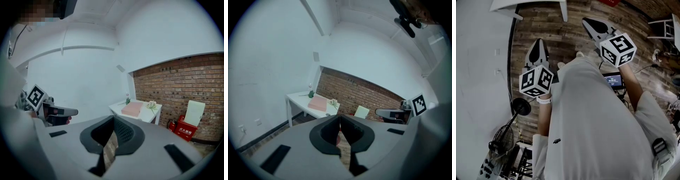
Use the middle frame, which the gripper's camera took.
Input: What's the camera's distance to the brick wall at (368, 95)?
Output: Approximately 125.2 cm.
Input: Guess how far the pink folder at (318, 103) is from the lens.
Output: About 70.6 cm from the camera.
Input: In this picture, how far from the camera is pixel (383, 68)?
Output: The depth is 100.8 cm.
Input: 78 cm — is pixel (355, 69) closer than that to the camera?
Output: No
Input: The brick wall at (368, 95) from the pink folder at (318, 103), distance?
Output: Approximately 116.1 cm.
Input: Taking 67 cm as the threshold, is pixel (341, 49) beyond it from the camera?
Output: Yes
